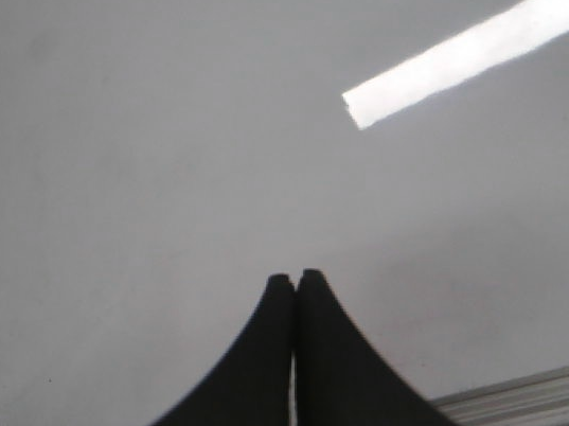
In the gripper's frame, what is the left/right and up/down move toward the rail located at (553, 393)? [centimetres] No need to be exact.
9 to the right / 6 down

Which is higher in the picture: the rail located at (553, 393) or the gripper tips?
the gripper tips

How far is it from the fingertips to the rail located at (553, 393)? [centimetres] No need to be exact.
11

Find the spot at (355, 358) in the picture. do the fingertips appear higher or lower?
higher

